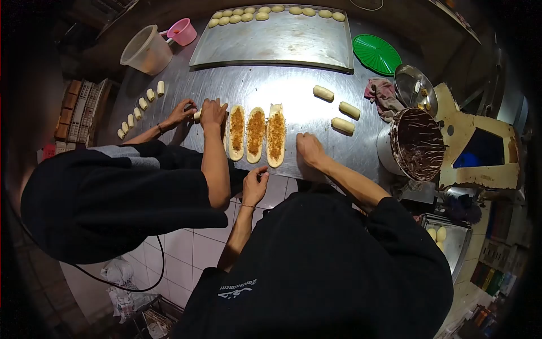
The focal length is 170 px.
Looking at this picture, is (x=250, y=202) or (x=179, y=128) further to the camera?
(x=179, y=128)

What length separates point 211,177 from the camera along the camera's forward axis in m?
0.347

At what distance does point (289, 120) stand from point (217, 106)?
10.10 inches

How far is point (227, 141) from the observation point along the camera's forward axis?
0.608 m

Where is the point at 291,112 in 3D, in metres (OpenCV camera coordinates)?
(0.070, -0.241, 0.586)

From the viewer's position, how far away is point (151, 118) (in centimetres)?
67.4

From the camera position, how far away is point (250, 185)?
0.492 m

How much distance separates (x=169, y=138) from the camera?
66.0cm

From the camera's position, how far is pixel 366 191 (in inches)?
14.31

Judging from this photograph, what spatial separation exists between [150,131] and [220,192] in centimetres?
39.5

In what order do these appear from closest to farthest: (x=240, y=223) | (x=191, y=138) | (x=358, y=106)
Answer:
(x=240, y=223) → (x=358, y=106) → (x=191, y=138)

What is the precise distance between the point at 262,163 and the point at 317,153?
197mm

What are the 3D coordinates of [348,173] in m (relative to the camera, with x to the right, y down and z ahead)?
(0.196, -0.016, 0.412)

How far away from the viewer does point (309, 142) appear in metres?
0.492

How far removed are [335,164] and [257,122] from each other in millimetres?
312

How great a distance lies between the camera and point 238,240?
42.9 cm

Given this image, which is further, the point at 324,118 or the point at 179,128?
the point at 179,128

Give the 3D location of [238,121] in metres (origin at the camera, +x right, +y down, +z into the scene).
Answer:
(-0.119, -0.210, 0.599)

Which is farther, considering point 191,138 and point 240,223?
point 191,138

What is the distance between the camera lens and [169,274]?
5.184 feet

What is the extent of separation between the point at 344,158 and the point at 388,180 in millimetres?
189

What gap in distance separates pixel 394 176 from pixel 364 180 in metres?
0.264

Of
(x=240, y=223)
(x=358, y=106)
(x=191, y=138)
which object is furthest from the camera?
(x=191, y=138)
